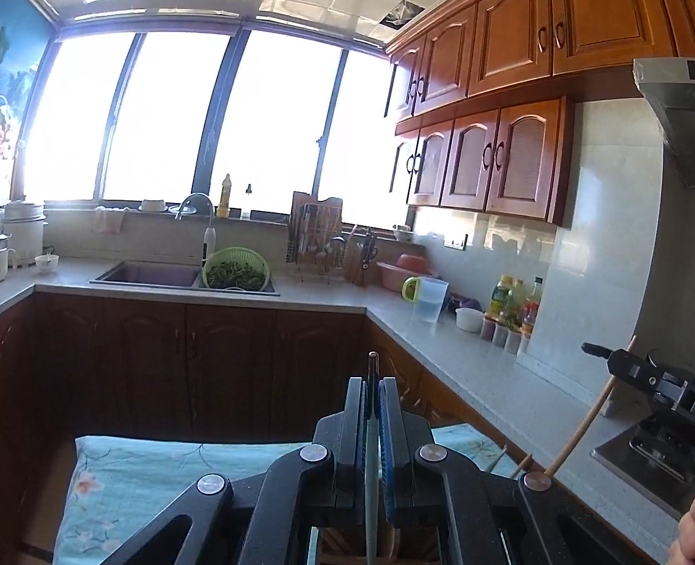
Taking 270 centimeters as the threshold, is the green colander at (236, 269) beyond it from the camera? No
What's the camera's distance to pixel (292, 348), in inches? 51.6
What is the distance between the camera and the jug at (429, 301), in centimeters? 131.5
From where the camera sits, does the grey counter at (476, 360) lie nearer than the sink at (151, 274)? Yes
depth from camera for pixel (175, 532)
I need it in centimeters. 4.7
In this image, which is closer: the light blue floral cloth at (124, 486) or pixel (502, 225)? light blue floral cloth at (124, 486)
